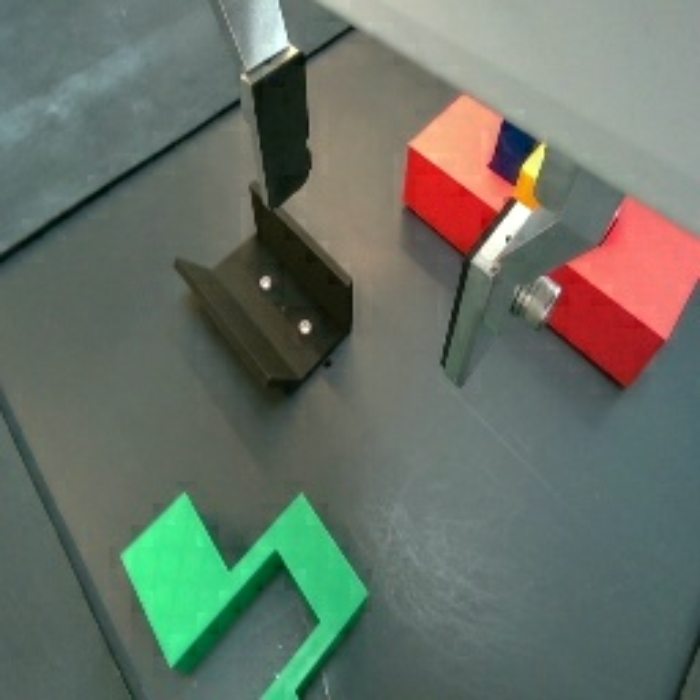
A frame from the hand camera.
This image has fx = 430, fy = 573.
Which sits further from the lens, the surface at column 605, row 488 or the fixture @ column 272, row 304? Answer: the fixture @ column 272, row 304
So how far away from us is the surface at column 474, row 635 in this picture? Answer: ~26.2 cm
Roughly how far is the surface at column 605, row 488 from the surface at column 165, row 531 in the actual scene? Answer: ~29.9 cm
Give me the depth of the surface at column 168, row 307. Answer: ~37.0 cm
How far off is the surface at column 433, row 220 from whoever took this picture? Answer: ~40.3 cm
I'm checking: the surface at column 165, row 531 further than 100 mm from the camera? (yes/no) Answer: yes
